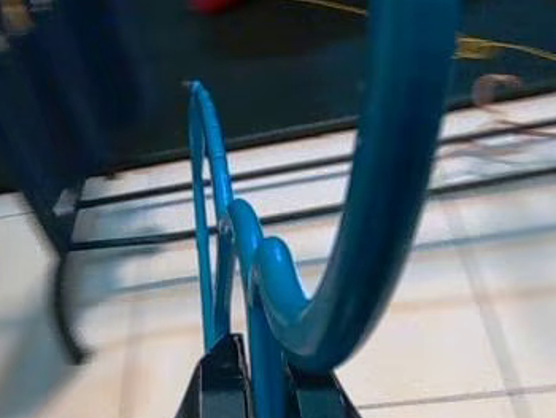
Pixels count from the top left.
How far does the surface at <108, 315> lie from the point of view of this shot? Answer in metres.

It's 1.023 metres away.

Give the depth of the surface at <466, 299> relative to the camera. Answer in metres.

Close to 0.955 metres.

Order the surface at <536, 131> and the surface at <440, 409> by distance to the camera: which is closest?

the surface at <440, 409>

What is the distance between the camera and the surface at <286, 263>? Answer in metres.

0.084 metres or so.

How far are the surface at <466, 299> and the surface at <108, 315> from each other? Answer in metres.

approx 0.546 metres

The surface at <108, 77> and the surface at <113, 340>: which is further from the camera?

The surface at <113, 340> is deeper.

